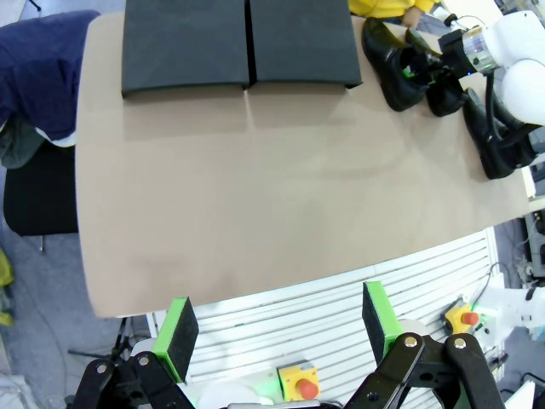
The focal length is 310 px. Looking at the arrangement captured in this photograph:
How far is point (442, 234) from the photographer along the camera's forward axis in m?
0.63

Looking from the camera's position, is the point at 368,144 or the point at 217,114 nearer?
the point at 217,114

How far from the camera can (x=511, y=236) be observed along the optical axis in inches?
73.87

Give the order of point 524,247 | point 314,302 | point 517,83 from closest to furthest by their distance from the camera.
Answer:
point 517,83 → point 314,302 → point 524,247

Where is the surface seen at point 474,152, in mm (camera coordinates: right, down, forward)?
(547, -157, 711)

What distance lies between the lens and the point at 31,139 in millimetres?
835

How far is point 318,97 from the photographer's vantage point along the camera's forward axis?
593 millimetres

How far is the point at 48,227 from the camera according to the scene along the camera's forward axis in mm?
834

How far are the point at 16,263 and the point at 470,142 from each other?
72.88 inches

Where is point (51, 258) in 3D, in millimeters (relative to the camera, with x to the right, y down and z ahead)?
(-1017, 223, 1145)

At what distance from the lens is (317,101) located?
591 millimetres

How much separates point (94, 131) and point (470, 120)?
89.2 centimetres

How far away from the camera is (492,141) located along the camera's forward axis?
65.4cm

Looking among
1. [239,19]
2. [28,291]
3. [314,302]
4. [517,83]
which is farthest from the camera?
[28,291]

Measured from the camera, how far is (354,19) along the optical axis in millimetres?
671

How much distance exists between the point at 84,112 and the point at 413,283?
847 millimetres

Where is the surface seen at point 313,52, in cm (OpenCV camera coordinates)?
(7.4, -29.1, 52.1)

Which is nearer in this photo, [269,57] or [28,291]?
[269,57]

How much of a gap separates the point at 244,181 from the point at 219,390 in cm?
42.9

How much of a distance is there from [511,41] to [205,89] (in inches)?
22.08

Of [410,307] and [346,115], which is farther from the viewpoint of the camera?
[410,307]

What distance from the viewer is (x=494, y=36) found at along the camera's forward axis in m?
0.38

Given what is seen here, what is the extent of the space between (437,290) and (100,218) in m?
0.83
